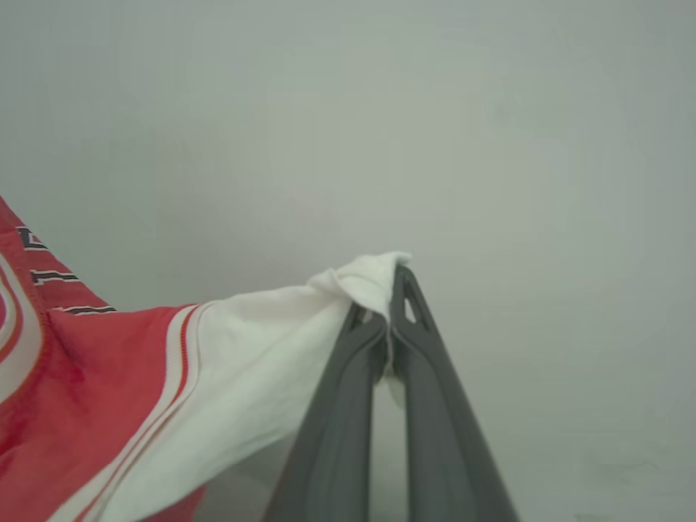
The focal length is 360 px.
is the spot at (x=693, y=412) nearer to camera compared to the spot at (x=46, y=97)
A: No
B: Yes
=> B: Yes
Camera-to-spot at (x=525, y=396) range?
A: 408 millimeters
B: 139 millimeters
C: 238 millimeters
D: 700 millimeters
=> A: 408 millimeters
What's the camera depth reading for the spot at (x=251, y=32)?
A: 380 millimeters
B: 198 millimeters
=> A: 380 millimeters
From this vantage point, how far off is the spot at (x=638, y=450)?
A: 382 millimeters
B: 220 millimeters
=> A: 382 millimeters
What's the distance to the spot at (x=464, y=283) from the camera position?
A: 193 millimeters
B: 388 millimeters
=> B: 388 millimeters
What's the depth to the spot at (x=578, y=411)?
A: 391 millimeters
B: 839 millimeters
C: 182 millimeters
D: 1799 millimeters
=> A: 391 millimeters
